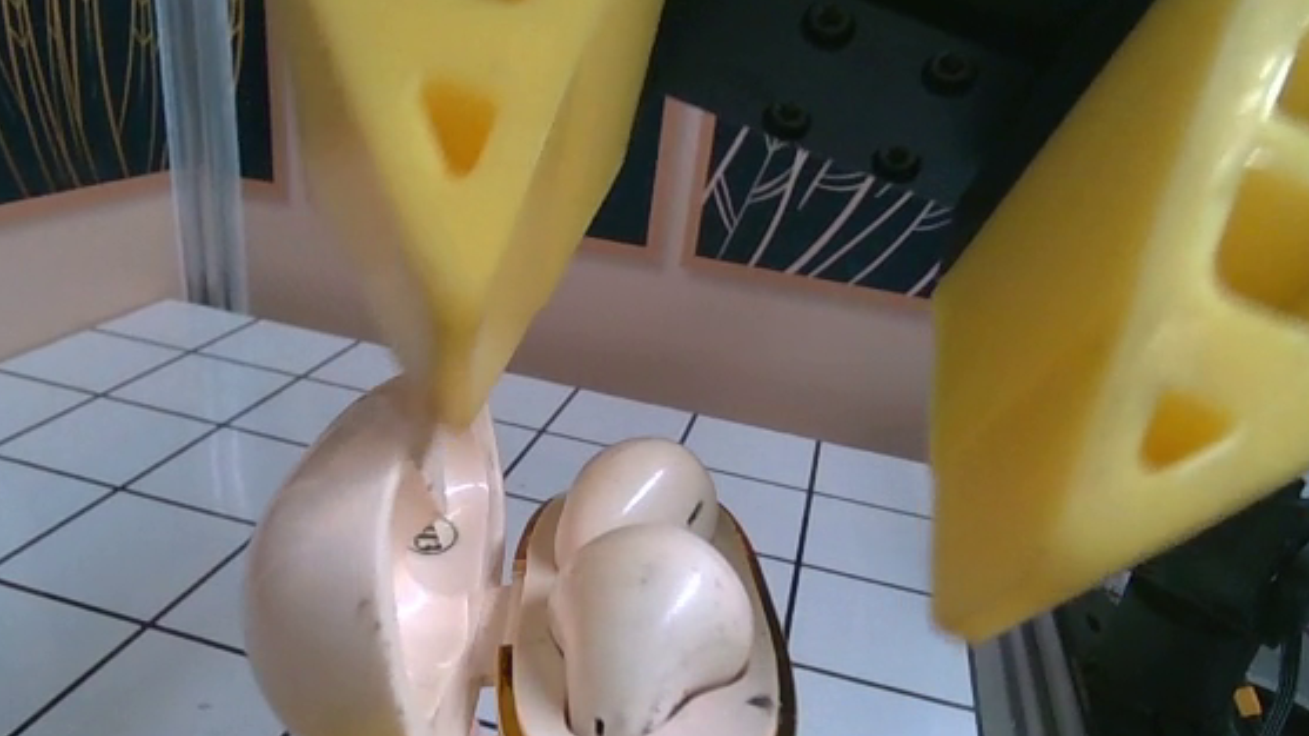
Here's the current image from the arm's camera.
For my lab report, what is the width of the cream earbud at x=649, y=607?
0.014 metres
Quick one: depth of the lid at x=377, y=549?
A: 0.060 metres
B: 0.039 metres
A
